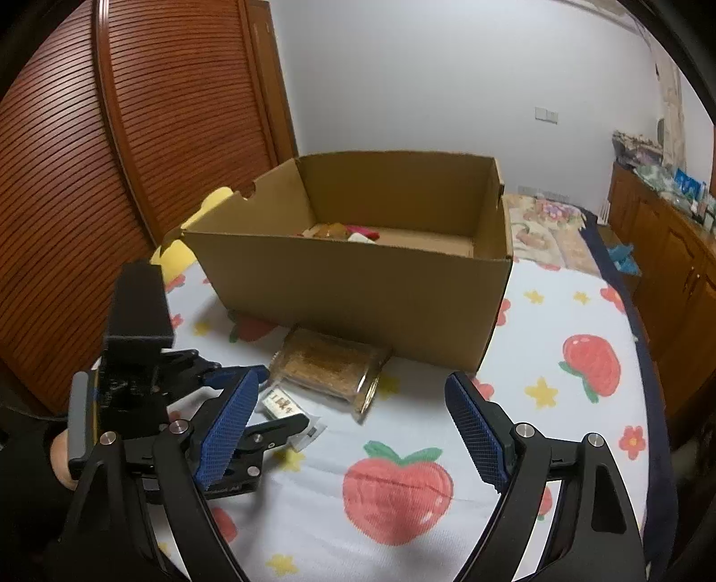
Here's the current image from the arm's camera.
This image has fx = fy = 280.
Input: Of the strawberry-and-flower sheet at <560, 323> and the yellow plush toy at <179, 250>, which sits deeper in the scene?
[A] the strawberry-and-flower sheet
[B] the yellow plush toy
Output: B
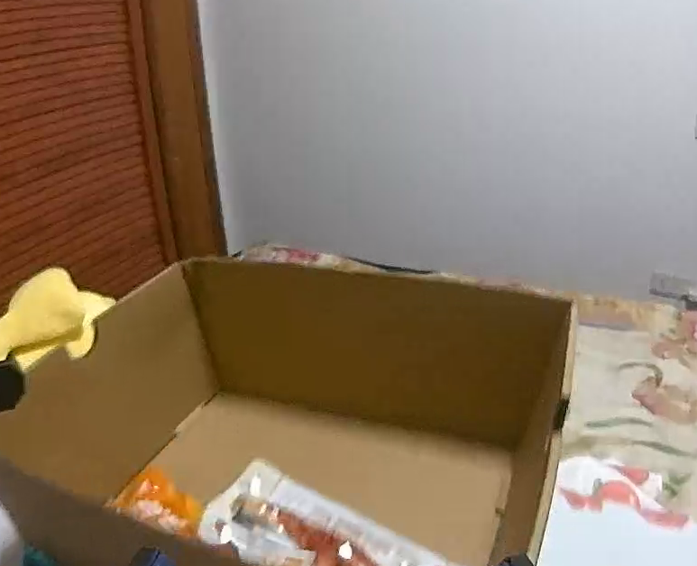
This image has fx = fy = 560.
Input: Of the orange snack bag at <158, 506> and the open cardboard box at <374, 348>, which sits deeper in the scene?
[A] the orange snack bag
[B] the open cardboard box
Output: B
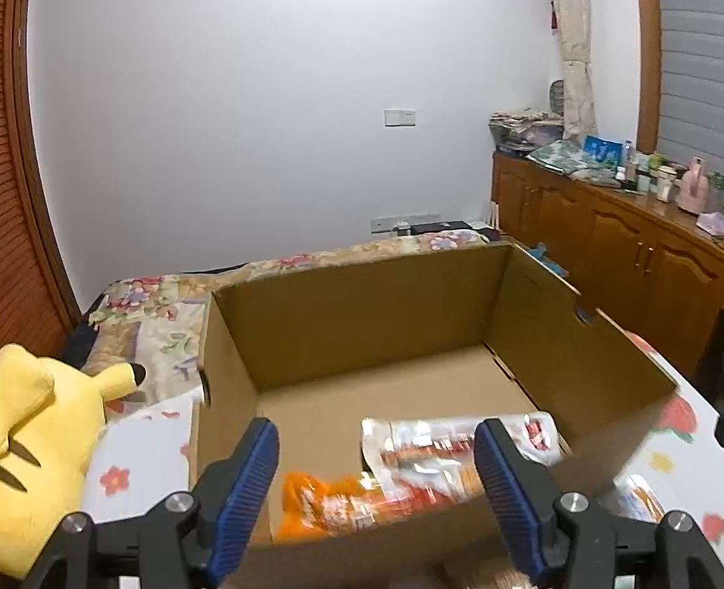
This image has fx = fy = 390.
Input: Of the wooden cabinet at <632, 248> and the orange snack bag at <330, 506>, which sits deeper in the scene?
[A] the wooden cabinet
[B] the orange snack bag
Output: A
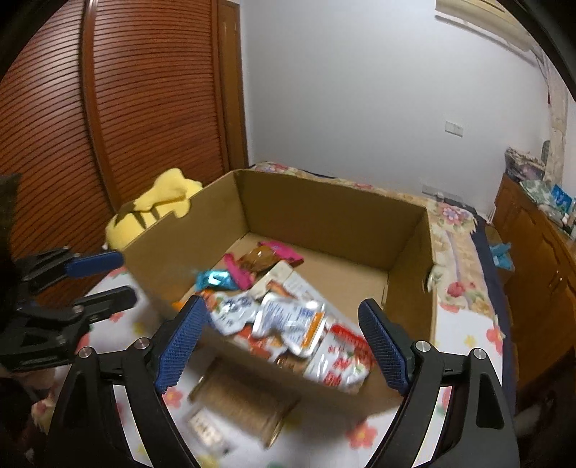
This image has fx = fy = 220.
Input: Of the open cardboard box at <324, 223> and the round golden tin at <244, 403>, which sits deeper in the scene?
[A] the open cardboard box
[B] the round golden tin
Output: A
